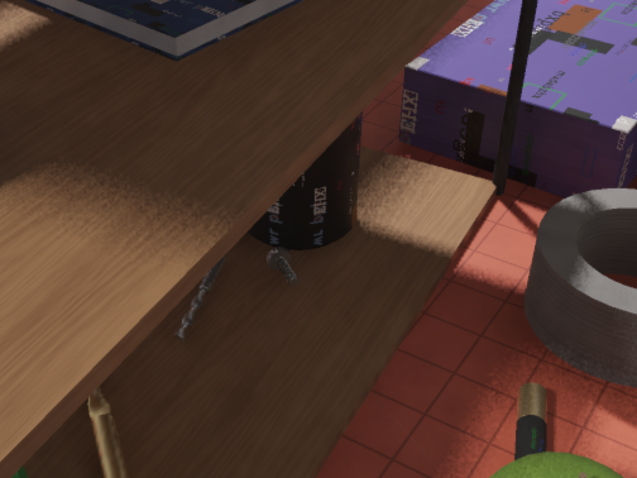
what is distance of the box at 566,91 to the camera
About 61.9 cm.

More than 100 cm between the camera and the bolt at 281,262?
No.

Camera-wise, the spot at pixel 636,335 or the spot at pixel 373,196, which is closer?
The spot at pixel 636,335.

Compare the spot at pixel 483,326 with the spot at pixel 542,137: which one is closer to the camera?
The spot at pixel 483,326.

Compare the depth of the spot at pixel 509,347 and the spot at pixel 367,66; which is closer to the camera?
The spot at pixel 367,66.

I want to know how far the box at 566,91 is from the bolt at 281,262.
About 23.0 cm.

